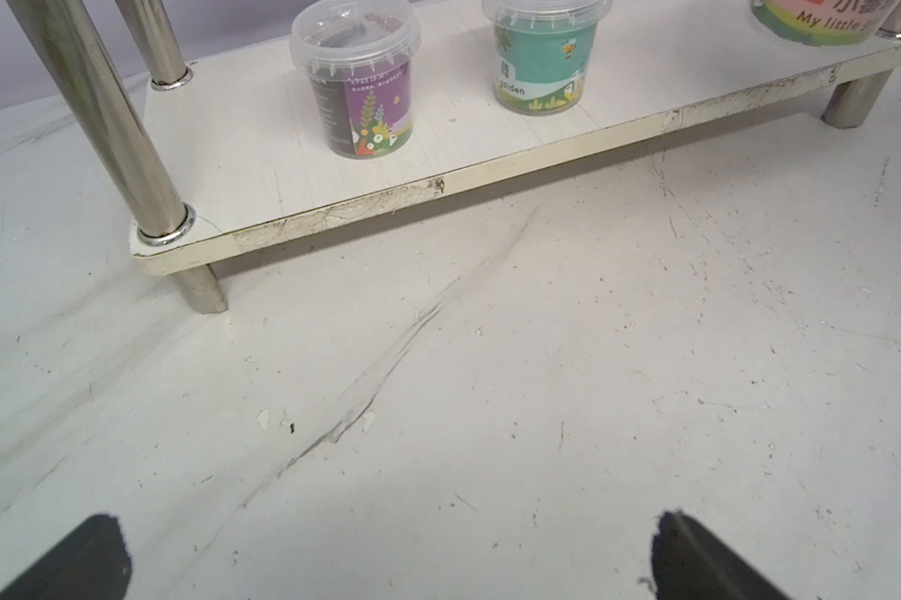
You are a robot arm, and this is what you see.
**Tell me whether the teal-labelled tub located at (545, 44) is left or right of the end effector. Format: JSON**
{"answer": "right"}

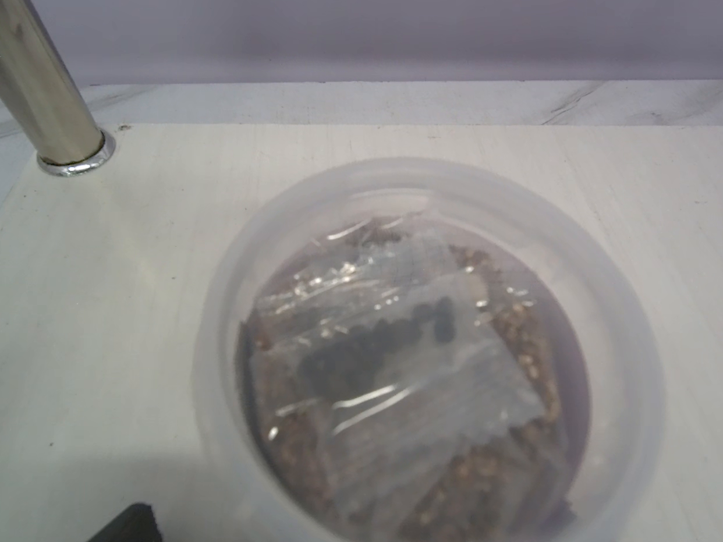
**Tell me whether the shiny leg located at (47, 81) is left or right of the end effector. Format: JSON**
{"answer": "left"}

